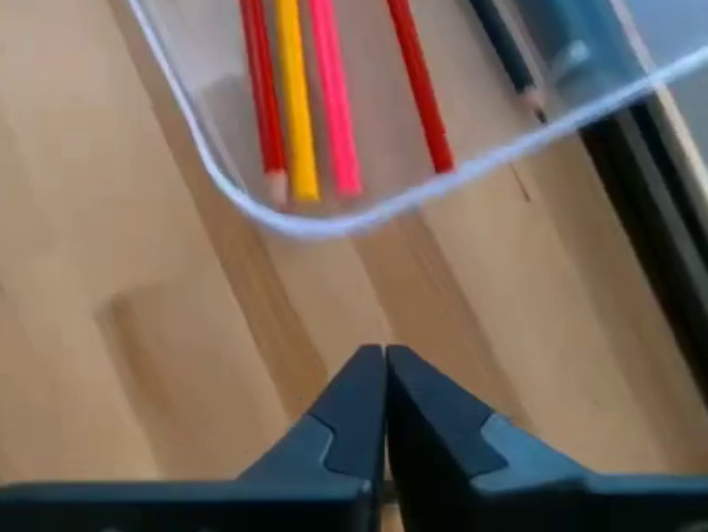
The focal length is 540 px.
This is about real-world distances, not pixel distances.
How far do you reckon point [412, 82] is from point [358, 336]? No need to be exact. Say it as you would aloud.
Four inches.

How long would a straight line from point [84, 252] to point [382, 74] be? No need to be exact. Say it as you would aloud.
Five inches.

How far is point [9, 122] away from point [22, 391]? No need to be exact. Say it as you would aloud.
Three inches.

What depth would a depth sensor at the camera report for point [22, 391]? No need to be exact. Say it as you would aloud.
Six inches.

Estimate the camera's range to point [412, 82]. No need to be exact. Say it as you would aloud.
Eight inches.

